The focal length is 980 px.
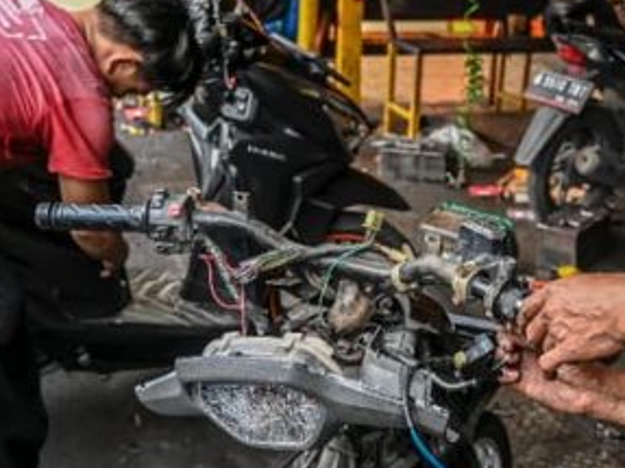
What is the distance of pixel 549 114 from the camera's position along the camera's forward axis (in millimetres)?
5671

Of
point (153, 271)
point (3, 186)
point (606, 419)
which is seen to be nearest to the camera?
point (606, 419)

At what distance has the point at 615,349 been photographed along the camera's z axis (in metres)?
1.31

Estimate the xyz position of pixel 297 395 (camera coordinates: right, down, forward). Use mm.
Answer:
(-25, 279, 1691)

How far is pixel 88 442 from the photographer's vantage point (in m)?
3.78

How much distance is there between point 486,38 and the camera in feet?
24.5

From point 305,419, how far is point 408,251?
513 mm

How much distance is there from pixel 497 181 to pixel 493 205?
1.45ft

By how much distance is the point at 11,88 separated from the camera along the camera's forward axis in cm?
270

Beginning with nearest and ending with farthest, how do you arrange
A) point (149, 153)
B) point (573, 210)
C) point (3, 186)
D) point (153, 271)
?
1. point (3, 186)
2. point (153, 271)
3. point (573, 210)
4. point (149, 153)

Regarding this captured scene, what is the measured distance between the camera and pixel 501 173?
22.6 ft

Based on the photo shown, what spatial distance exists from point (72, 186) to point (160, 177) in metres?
3.68

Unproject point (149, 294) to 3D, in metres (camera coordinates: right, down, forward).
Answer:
(-0.66, 0.25, 4.11)

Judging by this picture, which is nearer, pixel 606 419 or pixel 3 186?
pixel 606 419

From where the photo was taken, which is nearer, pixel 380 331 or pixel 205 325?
pixel 380 331

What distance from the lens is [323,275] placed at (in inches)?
71.8

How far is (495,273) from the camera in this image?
62.3 inches

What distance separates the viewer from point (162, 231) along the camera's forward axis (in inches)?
78.4

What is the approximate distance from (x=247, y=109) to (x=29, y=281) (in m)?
1.18

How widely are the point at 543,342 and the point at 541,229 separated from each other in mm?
4084

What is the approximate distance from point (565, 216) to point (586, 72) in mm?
840

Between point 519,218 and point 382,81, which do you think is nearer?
point 519,218

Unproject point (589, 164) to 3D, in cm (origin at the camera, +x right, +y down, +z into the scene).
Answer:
(164, -42, 571)
